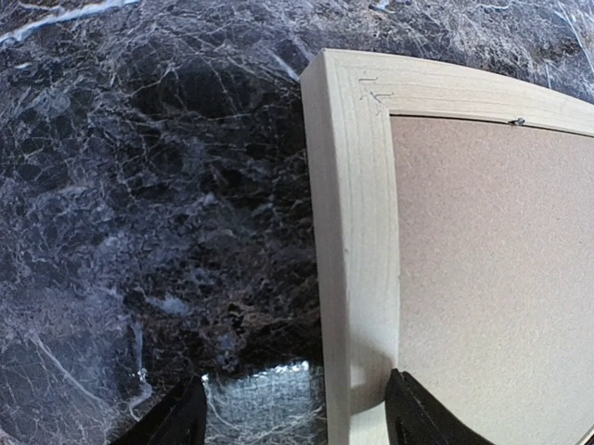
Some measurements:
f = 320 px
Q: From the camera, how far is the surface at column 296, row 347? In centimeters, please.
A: I'd say 11.1 cm.
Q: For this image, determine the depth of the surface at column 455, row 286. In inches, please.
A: It's about 4.3 in away.
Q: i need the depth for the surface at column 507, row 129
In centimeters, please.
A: About 11.0 cm.
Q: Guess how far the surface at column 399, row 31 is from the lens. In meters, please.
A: Its depth is about 0.109 m.
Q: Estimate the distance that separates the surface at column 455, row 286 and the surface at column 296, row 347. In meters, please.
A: ~0.064 m
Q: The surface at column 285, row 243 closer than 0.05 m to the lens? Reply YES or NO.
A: NO.
